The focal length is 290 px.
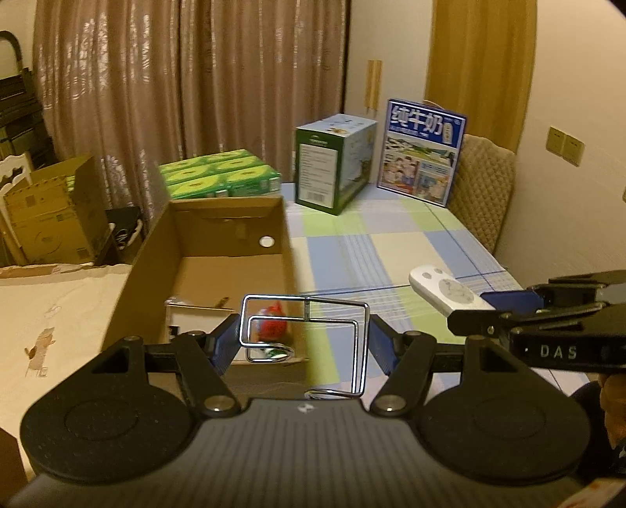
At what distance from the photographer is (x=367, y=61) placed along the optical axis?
1080mm

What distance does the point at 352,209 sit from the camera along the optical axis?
759 millimetres

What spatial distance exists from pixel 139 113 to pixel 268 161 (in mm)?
808

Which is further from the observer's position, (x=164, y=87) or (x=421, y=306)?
(x=164, y=87)

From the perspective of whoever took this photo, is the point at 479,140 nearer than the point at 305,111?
Yes

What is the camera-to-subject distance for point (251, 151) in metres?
1.590

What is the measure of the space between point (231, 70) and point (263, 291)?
4.459ft

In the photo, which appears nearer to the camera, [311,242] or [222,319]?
[222,319]

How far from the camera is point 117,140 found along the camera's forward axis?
1362 millimetres

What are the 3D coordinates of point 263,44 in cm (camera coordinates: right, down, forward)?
(-22.0, -105.7, 123.2)

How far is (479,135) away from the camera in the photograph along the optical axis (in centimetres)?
85.7

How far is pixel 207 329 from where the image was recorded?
356mm

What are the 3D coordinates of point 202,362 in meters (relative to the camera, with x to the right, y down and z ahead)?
(-0.031, 0.034, 0.079)

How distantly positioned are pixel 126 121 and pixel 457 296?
1777 mm

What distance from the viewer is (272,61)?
4.289 ft

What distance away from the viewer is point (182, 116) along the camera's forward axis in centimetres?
136.8

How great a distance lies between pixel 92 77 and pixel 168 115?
22.17 inches

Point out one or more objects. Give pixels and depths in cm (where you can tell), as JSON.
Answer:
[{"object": "cardboard box", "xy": [219, 250], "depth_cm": 55.9}, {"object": "wire rack", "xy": [307, 309]}]
